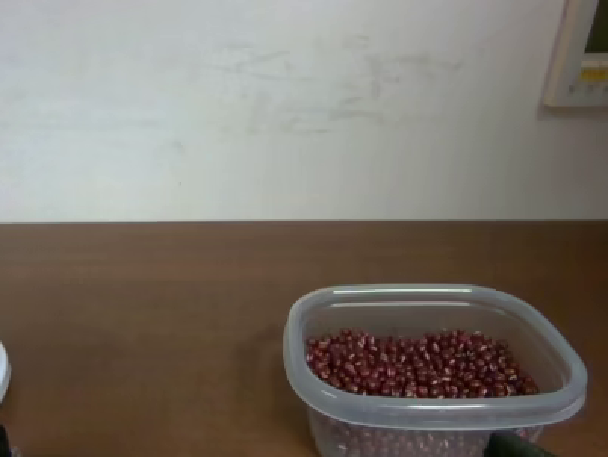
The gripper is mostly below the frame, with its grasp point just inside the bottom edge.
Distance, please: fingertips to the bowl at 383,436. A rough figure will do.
approx. 188 mm
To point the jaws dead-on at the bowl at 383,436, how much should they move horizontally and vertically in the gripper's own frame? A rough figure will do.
right 70 mm, down 117 mm
